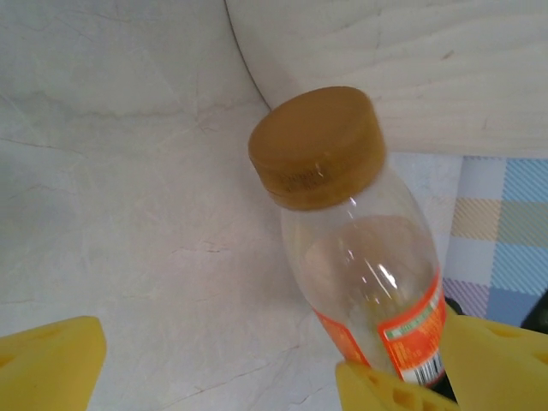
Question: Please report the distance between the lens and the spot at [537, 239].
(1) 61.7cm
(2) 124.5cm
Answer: 1

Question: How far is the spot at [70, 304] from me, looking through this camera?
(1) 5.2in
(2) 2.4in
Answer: 1

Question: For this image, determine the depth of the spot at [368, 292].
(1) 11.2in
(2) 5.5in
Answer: 2

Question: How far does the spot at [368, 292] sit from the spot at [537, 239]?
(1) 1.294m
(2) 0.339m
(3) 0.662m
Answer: 3

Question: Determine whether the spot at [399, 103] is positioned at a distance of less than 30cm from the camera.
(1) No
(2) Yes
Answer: 2

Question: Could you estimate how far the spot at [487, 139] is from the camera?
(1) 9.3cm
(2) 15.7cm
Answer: 2

